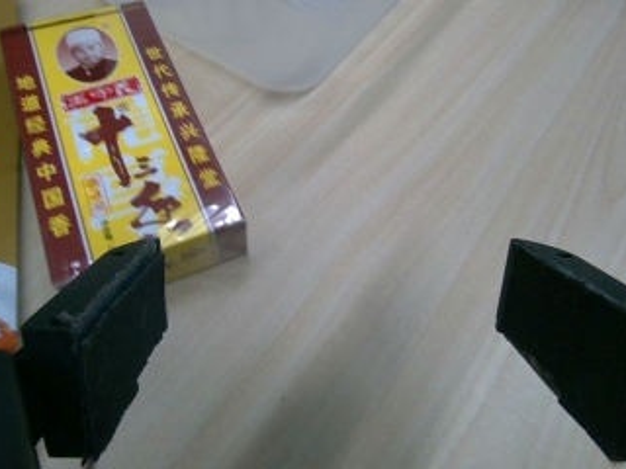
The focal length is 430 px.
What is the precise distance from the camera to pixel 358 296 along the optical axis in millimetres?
153

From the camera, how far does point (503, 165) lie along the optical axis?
0.19 metres

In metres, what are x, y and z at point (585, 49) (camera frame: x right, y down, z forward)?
(0.149, -0.101, 0.237)

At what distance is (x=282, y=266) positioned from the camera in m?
0.15

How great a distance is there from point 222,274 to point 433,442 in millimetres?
88

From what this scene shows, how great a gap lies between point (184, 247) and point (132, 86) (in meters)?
0.07

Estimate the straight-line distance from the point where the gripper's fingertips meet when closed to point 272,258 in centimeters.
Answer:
4.7

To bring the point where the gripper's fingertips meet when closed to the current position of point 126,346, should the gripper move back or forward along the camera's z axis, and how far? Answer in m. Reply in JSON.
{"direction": "back", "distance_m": 0.041}

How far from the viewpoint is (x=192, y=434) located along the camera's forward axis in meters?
0.13

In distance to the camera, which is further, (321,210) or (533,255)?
(321,210)

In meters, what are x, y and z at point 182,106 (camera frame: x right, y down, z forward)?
(-0.048, -0.047, 0.153)

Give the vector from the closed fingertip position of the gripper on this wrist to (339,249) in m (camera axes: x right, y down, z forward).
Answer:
(0.005, -0.002, 0.047)

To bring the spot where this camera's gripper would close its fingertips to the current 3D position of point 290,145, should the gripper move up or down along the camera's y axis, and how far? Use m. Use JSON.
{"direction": "up", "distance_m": 0.046}

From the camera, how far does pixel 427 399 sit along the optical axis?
13.9 cm

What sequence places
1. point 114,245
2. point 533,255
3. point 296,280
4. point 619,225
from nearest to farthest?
point 533,255 → point 114,245 → point 296,280 → point 619,225

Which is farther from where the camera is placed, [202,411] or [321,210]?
[321,210]

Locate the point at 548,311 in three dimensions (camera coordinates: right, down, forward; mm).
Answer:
(44, 14, 81)

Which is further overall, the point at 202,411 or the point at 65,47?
the point at 65,47

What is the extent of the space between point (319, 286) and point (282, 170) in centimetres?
5.2

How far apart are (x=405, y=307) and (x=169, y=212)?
0.288 feet

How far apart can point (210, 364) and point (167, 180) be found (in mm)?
62

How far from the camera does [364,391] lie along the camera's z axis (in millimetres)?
138

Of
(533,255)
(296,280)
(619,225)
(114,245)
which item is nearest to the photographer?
(533,255)

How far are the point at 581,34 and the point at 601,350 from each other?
0.793 feet

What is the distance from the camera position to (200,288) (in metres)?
0.15

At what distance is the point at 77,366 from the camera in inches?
2.34

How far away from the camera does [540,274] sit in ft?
0.27
